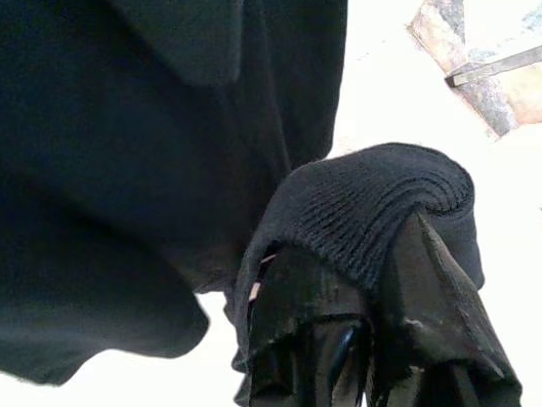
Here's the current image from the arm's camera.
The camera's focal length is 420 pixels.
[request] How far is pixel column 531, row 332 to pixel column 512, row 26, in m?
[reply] 0.616m
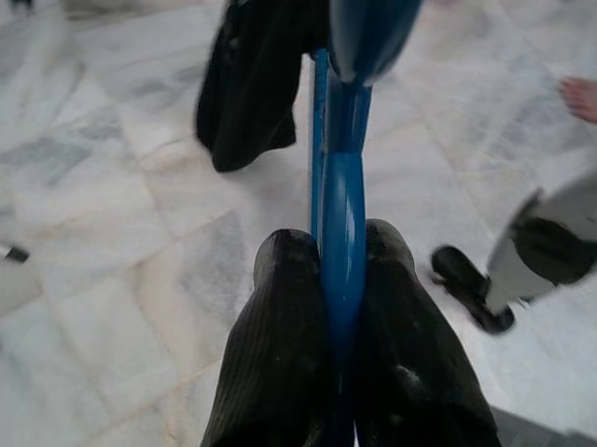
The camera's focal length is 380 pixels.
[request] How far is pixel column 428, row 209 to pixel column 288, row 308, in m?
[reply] 0.767m
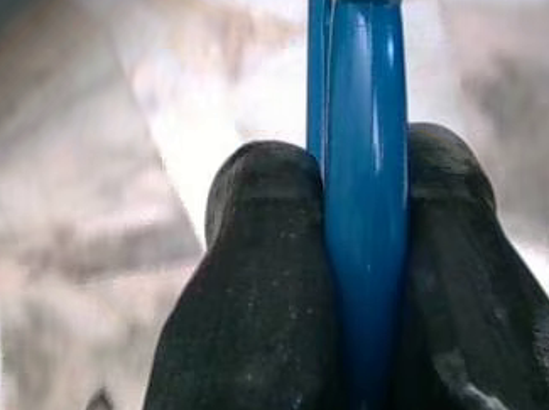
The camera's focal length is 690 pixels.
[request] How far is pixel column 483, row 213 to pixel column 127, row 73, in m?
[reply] 1.005m
